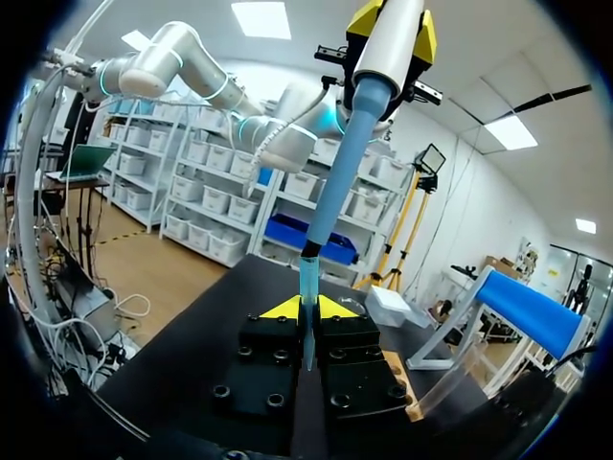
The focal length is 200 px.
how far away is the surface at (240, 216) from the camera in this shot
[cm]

The depth is 191.6 centimetres.

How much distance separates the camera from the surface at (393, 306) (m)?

It's 0.494 metres away.

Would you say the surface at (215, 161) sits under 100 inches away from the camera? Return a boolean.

true

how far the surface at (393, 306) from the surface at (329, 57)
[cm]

56.1 centimetres or so.

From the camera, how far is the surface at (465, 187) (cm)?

222.3 centimetres from the camera.

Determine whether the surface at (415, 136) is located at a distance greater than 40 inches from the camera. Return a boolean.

true

